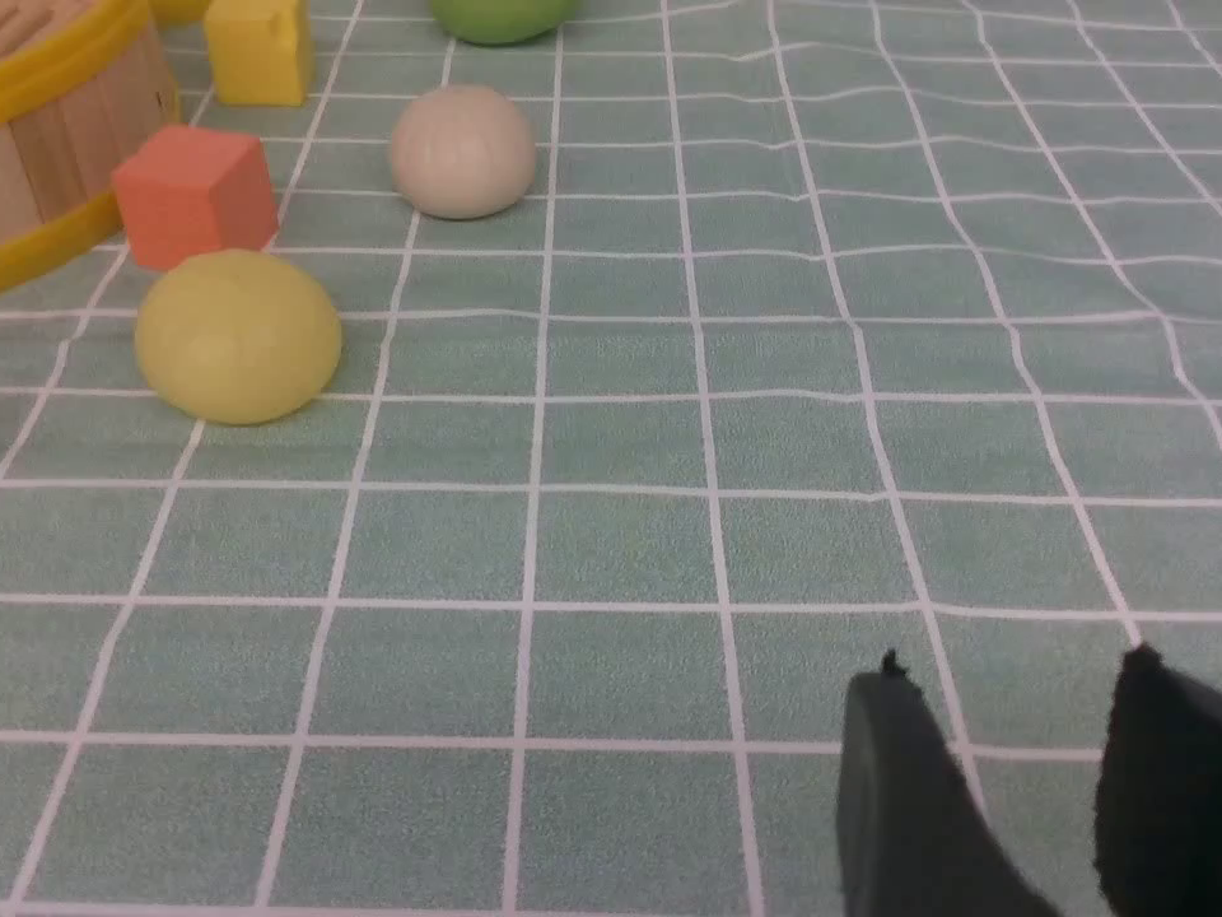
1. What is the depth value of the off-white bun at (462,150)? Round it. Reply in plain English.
Estimated at 40 cm.
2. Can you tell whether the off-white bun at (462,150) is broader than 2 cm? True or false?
true
